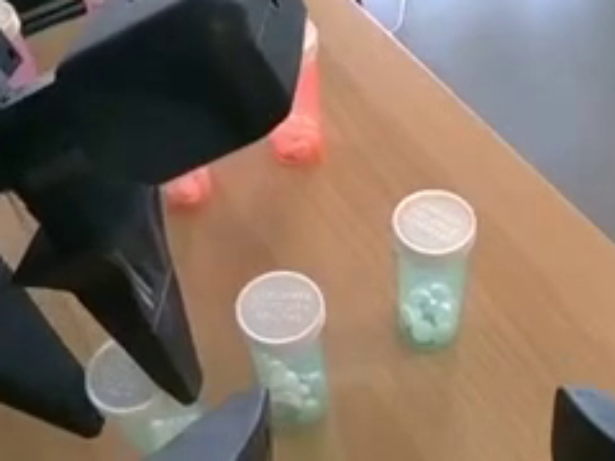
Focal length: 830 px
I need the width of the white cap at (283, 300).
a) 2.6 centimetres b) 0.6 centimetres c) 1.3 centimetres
a) 2.6 centimetres
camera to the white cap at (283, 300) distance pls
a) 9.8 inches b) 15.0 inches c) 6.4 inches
a) 9.8 inches
